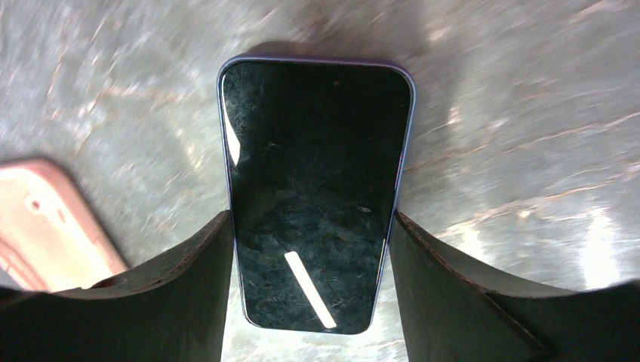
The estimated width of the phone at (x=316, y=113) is 2.8 inches.
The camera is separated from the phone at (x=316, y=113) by 4.8 inches.
